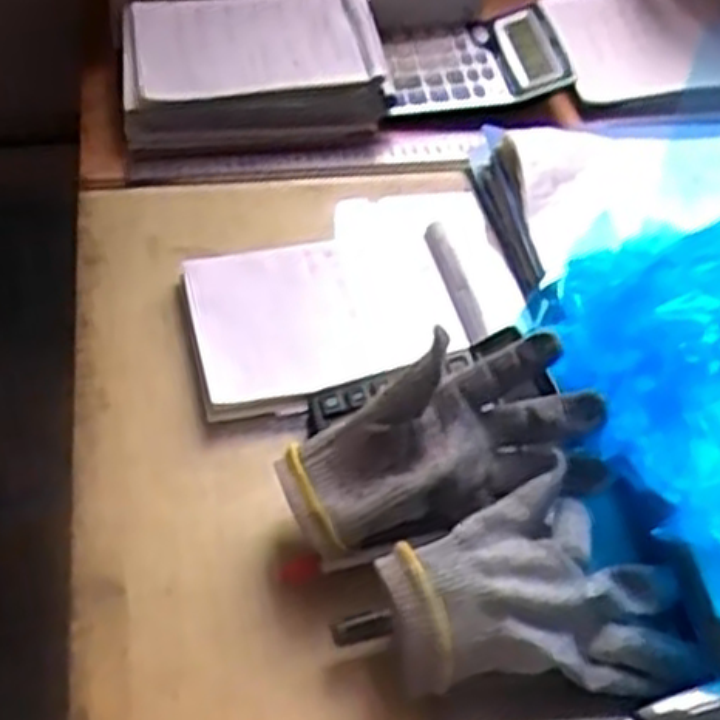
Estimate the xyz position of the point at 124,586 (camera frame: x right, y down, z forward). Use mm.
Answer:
(-131, 126, 615)

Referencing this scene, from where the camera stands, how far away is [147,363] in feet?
2.401

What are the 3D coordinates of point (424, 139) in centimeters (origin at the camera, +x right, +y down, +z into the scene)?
(5.6, -19.3, 96.3)

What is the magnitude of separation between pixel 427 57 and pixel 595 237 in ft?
1.134

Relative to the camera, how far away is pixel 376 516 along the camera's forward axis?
596 millimetres

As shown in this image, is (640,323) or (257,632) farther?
(640,323)

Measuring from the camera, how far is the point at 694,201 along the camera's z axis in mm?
820

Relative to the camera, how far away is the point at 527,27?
108.2 cm

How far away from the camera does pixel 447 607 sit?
555 mm

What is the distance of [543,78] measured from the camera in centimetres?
101.3

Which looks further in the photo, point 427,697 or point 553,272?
point 553,272

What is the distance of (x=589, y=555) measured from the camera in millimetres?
590

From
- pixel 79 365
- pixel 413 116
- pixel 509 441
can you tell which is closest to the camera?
pixel 509 441

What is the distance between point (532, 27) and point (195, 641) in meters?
0.730

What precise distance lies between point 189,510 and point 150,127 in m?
0.380

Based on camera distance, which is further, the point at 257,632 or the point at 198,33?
the point at 198,33

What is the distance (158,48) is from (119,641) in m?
0.606

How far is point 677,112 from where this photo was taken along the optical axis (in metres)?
1.036

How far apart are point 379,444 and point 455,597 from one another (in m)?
0.099

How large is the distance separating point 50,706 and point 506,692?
0.231 m

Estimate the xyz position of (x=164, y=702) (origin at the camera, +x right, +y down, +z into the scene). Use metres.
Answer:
(-0.100, 0.175, 0.568)

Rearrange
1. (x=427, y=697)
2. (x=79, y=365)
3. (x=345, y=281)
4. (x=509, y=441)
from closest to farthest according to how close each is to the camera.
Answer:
(x=427, y=697) → (x=509, y=441) → (x=79, y=365) → (x=345, y=281)

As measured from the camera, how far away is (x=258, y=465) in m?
0.679
